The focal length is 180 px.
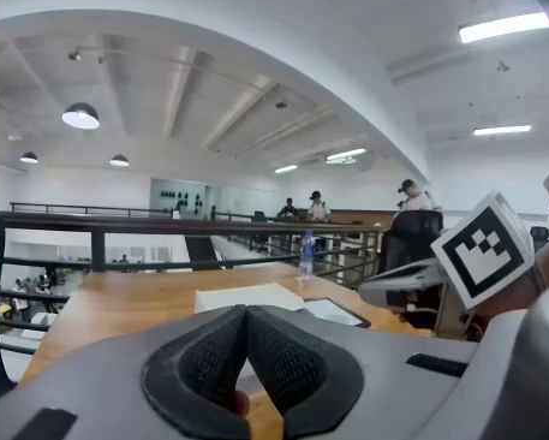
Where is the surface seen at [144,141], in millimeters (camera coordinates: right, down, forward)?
(-4008, -2530, 4485)

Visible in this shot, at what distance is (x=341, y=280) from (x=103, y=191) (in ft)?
21.857

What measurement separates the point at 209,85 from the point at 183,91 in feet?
2.034

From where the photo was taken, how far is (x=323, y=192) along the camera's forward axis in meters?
6.331

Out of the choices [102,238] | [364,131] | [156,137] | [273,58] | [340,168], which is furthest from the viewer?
[340,168]

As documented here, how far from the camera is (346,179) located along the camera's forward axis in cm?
591.1

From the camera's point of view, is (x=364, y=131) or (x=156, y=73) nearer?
(x=364, y=131)

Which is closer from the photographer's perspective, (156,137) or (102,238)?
(102,238)

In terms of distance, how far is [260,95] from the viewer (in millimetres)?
3290

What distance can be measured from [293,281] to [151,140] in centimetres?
614.8

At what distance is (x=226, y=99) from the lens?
368.5 centimetres

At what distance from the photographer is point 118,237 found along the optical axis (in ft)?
13.626

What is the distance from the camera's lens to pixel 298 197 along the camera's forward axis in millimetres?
6799

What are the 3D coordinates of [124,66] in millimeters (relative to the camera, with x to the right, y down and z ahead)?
(-2735, -3010, 2054)

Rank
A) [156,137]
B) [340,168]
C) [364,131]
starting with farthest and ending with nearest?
[340,168] → [156,137] → [364,131]

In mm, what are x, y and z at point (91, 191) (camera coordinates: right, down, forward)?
(-5563, -873, 3818)

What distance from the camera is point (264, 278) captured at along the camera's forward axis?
0.823 m

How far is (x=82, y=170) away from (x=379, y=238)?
295.50 inches

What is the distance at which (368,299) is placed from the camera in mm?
215

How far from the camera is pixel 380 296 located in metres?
0.198

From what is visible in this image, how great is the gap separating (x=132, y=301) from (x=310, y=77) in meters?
1.796

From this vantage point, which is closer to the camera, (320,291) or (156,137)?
(320,291)

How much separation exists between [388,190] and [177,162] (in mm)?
6626
